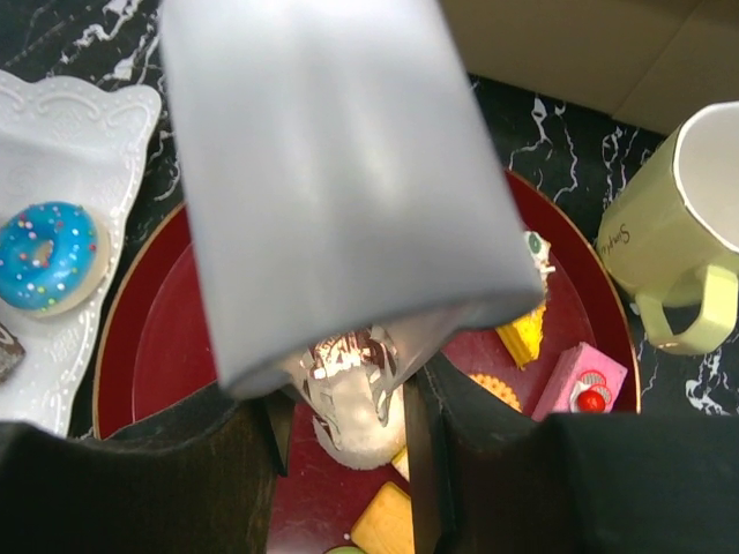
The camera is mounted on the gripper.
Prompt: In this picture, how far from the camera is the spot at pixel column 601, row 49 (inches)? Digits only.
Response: 11.8

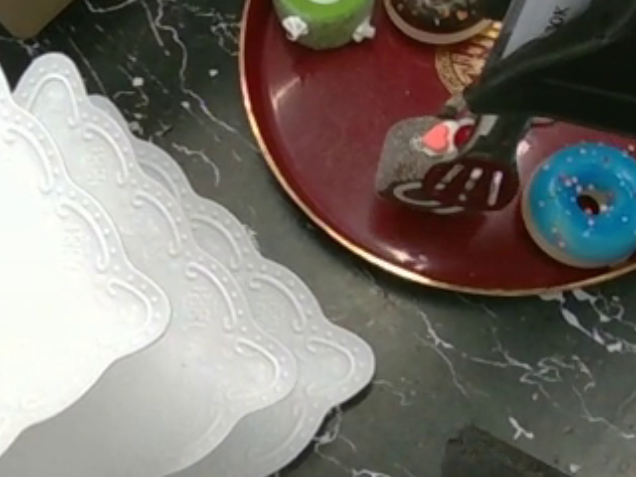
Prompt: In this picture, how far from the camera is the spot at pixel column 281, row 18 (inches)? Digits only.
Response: 20.9

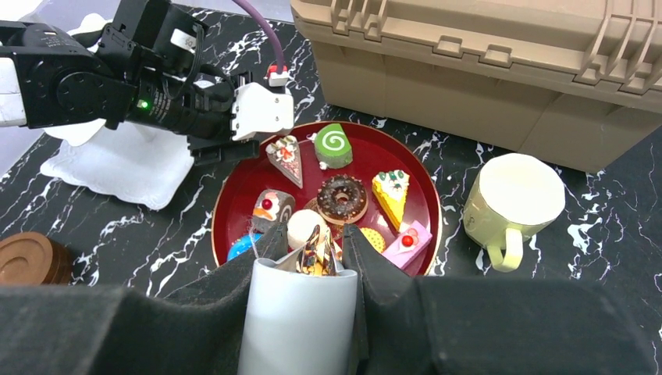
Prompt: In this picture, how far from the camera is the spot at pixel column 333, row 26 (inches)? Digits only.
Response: 15.2

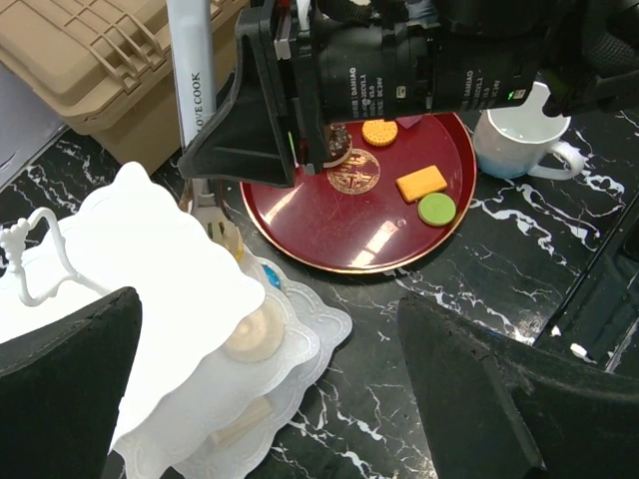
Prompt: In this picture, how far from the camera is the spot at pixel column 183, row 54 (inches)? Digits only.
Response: 8.8

